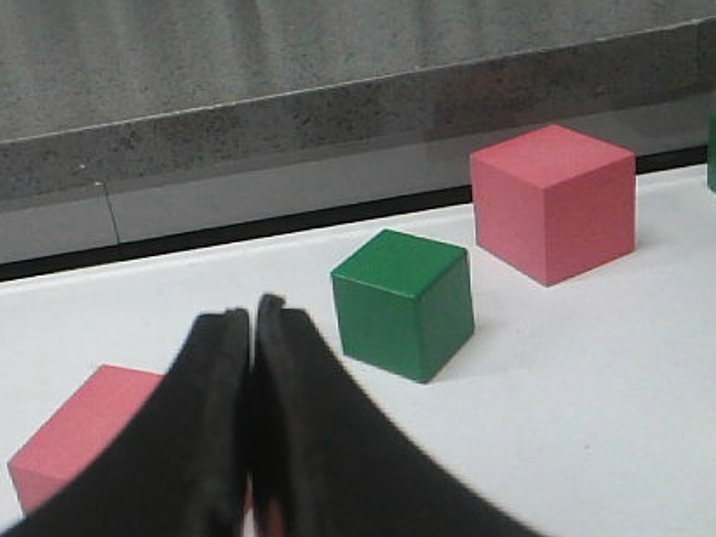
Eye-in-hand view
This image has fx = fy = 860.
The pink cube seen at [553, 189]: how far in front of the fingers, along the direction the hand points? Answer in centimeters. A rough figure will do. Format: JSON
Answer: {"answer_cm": 31}
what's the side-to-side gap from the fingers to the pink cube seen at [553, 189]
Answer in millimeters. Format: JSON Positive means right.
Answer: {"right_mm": 158}
